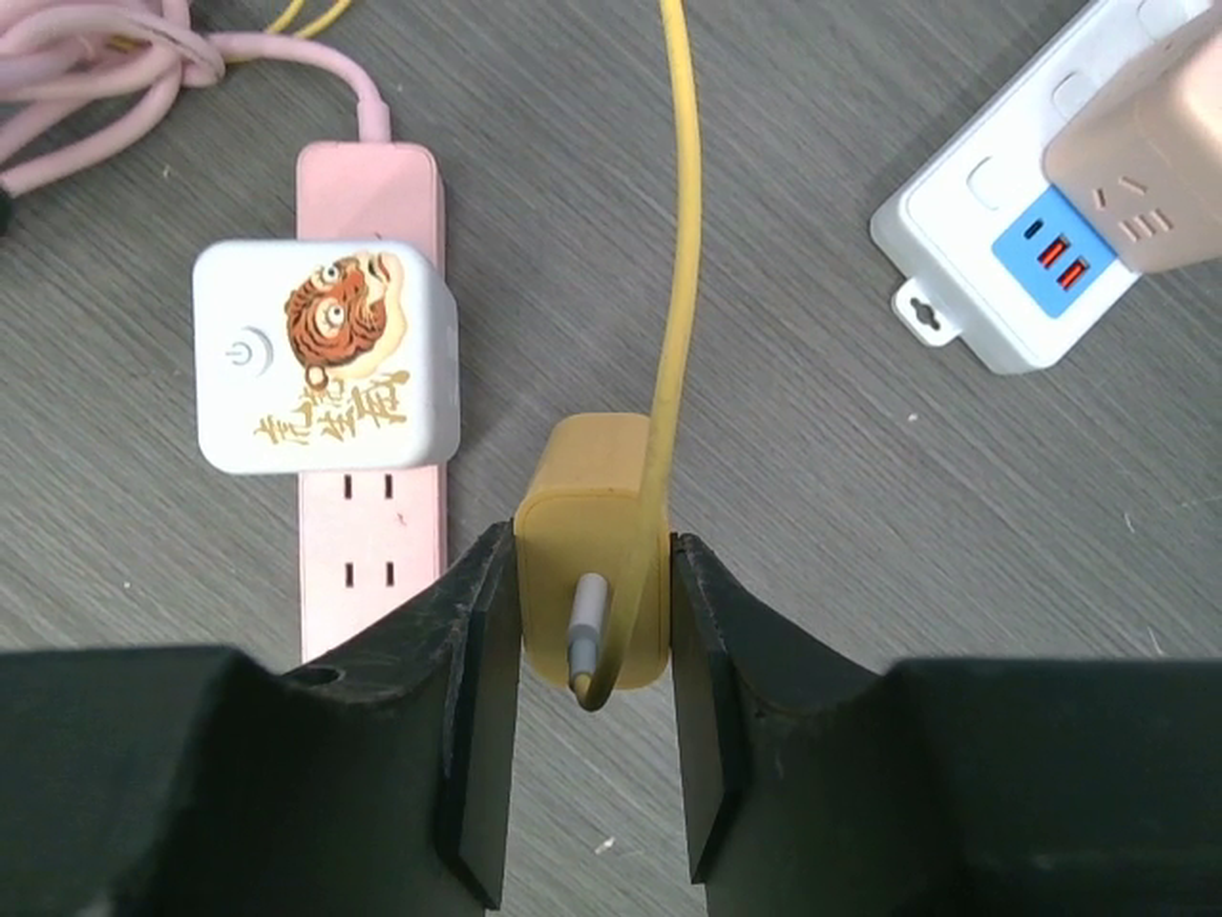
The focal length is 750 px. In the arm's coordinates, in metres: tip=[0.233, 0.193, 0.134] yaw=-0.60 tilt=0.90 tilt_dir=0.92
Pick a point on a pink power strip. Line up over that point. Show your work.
Pink power strip: at (371, 524)
Spot straight below the gripper: (599, 548)
Gap right in the image: about -0.068 m
Gap up in the image: about -0.002 m
Image right, in the arm's axes = (cos(yaw), sin(yaw)) = (cos(-0.60), sin(-0.60)) = (0.825, -0.565)
Image up, in the arm's axes = (-sin(yaw), cos(yaw)) = (0.565, 0.825)
Move = gap right * image right + gap up * image up = -0.068 * (0.825, -0.565) + (-0.002) * (0.565, 0.825) = (-0.057, 0.037) m
New position = tip + move = (0.233, 0.193) + (-0.057, 0.037) = (0.176, 0.230) m
Distance to move = sqrt((-0.057)^2 + 0.037^2) = 0.068 m
Lined up before moving (within 0.02 m)? 0.068 >= 0.02, so no
